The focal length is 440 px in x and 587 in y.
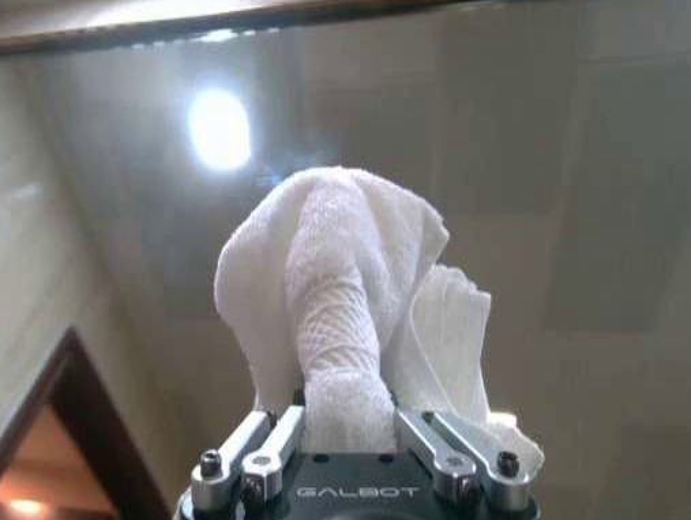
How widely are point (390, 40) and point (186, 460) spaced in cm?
145.6

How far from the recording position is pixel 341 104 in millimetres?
1033

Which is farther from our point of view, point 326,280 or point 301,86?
point 301,86

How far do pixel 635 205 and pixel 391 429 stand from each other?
1.135 m

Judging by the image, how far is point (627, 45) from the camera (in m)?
0.911

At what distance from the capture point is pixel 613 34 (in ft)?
2.968

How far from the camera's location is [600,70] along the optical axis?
3.075 ft

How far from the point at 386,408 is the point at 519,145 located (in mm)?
979

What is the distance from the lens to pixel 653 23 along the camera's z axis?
0.889 meters

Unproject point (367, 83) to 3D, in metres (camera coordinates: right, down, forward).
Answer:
(0.050, -0.298, 1.004)

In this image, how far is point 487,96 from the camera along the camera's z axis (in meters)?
0.987

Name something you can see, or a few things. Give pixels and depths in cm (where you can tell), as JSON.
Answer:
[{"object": "glass", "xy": [601, 154]}, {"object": "bunched towel", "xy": [341, 284], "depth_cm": 18.5}]

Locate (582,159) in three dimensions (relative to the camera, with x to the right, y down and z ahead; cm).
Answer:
(53.8, -17.2, 102.7)

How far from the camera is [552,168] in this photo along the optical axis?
3.433 ft

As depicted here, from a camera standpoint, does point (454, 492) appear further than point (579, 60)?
No

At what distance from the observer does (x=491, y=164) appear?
1.058 metres

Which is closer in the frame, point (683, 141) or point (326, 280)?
point (326, 280)

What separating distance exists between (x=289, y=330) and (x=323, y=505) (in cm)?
8.7
